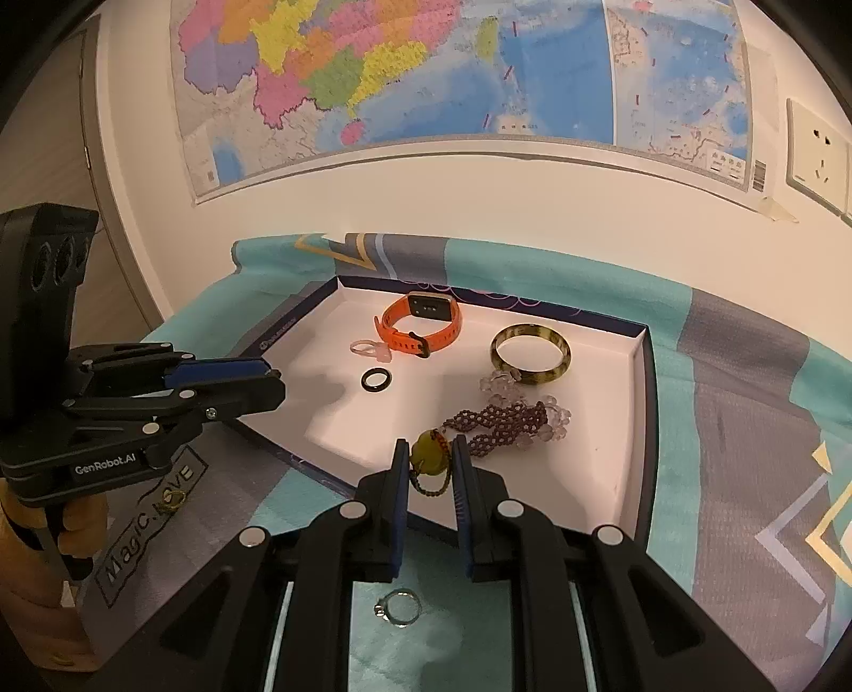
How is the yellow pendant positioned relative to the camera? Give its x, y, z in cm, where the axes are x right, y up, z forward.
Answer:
(0.1, -3.2, 12.2)
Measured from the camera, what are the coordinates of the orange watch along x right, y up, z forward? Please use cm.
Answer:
(0.4, 5.4, 27.9)
